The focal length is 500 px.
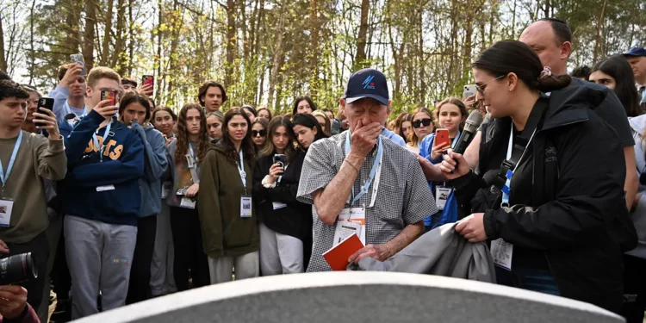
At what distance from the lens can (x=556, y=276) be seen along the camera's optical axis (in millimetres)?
2104

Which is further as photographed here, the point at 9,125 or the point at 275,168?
the point at 275,168

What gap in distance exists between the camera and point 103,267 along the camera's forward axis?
181 inches

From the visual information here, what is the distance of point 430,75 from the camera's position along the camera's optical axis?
55.9 feet

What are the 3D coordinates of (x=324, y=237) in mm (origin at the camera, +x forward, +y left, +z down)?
(2711, -7, 411)

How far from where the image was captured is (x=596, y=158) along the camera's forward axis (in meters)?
2.04

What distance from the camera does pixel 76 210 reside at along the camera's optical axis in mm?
4500

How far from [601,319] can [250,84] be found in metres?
13.4

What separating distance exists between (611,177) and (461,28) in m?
16.5

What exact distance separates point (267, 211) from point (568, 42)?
332cm

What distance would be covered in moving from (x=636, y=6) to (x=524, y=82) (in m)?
22.3

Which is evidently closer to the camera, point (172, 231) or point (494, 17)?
point (172, 231)

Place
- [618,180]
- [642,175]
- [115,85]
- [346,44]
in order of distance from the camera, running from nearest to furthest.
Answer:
1. [618,180]
2. [642,175]
3. [115,85]
4. [346,44]

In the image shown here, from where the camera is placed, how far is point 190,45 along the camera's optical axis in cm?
1524

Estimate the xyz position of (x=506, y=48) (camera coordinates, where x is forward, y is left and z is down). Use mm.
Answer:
(2320, -854, -524)

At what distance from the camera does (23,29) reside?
21172 mm

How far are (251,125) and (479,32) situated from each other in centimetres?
1452

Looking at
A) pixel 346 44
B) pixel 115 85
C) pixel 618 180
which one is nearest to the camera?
pixel 618 180

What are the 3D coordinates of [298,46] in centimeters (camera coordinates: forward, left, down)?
(1914, 94, -439)

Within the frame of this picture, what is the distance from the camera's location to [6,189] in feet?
13.3

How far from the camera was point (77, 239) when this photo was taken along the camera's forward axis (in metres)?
4.47

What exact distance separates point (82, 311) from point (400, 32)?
15466 millimetres
